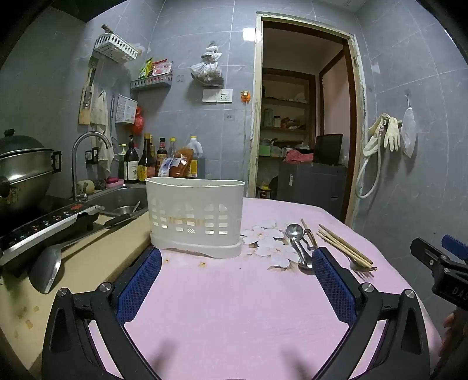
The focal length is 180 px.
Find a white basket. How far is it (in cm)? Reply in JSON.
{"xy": [195, 218], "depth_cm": 29.0}
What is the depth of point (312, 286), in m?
0.229
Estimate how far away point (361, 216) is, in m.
1.004
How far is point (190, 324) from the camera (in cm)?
15.9
